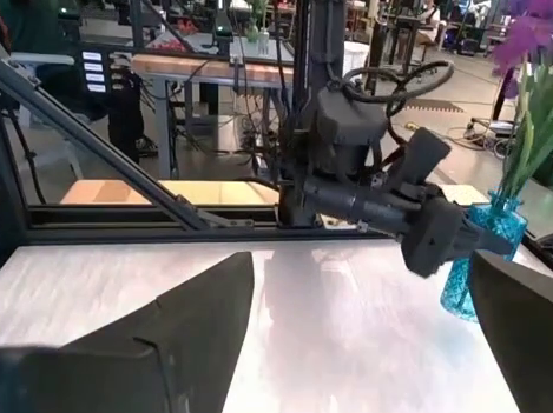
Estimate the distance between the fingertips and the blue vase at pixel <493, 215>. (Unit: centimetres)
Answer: About 29.0 centimetres
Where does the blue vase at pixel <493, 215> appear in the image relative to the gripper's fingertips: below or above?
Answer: Above
